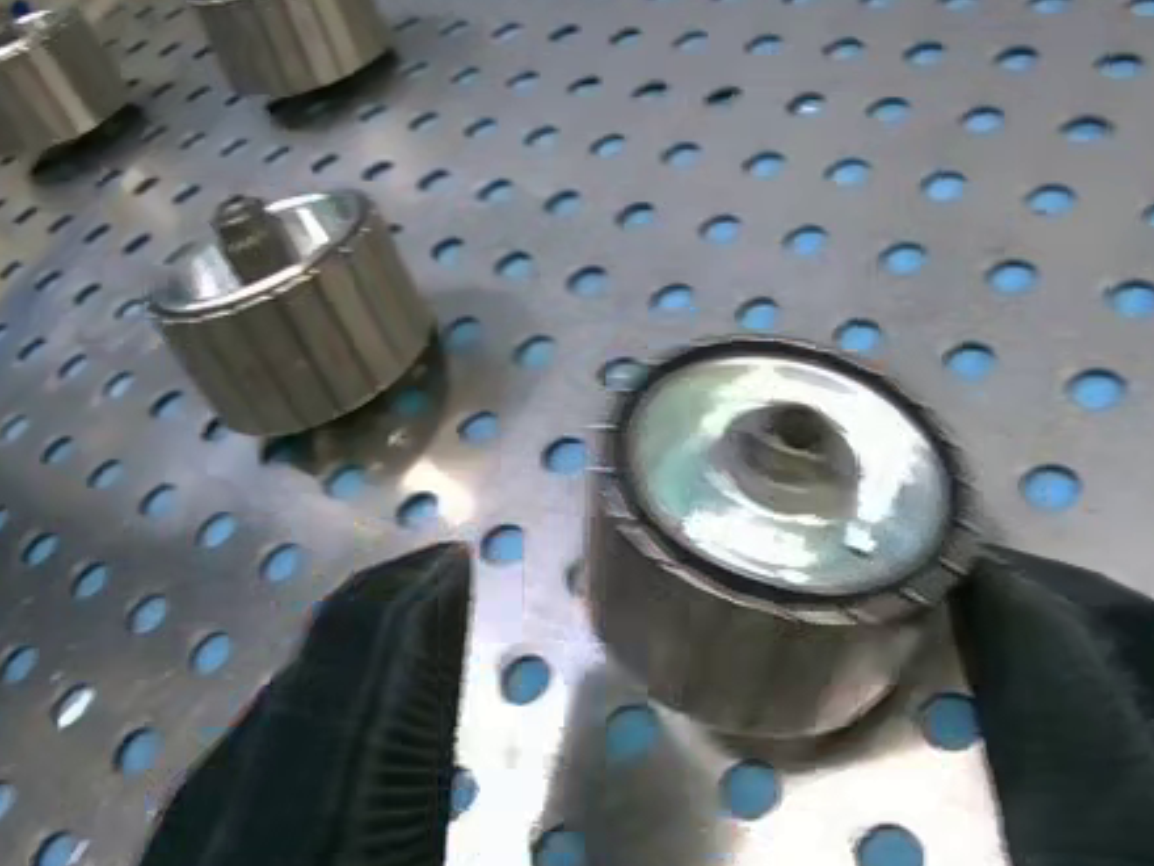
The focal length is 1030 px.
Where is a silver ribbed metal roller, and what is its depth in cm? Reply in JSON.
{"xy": [295, 318], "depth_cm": 15.7}
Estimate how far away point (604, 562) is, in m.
0.11
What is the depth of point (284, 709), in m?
0.07
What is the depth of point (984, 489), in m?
0.13
